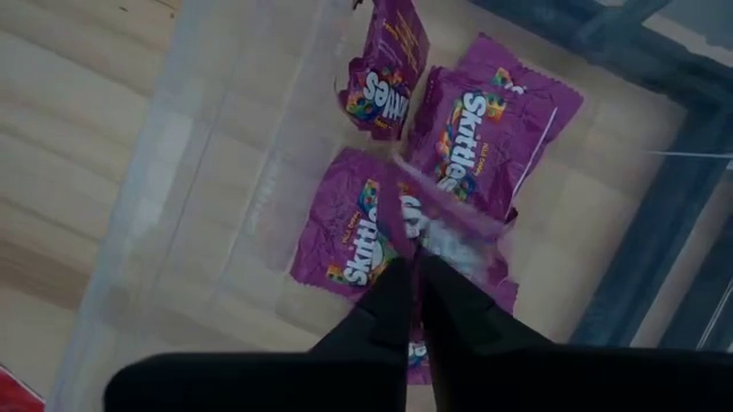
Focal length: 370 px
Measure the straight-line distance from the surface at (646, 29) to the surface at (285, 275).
0.249 metres or so.
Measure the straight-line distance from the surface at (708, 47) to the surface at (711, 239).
0.117 metres or so.
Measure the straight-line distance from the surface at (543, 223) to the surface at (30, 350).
0.335 metres or so.
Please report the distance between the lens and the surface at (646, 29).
Estimated at 0.202 metres.
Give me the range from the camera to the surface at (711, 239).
Its depth is about 0.233 metres.
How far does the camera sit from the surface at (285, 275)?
0.232 metres or so.
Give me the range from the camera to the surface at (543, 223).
About 0.231 metres from the camera.
